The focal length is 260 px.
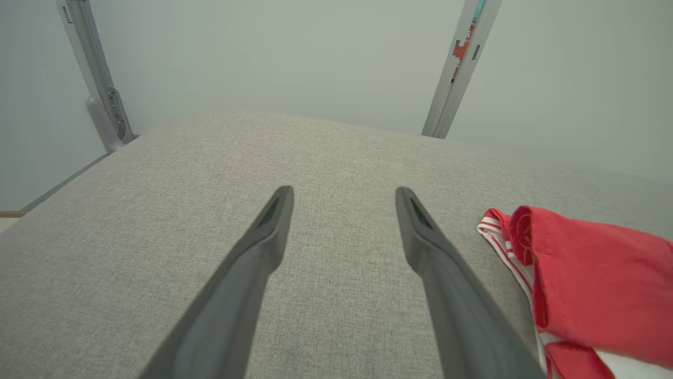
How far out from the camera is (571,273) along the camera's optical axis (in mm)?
184

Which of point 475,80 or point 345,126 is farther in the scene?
point 475,80

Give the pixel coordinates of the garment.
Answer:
(593, 269)

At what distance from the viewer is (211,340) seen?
0.176ft

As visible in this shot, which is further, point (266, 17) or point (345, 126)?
point (266, 17)

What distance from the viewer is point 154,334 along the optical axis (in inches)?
6.31

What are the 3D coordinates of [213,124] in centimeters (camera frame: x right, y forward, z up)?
(-19.2, 39.9, 8.8)

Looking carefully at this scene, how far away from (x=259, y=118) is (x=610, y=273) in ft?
1.514

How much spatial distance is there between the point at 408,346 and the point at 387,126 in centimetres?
66.2

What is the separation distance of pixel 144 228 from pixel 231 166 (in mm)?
111

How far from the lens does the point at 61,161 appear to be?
0.623 metres

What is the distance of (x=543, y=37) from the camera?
1.938 ft

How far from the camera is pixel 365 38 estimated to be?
2.111 ft

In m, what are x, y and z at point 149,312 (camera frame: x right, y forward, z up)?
(-0.128, 0.169, -0.090)

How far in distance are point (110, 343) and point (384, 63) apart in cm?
71.4

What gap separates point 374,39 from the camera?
0.643m

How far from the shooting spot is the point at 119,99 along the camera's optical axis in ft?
2.674
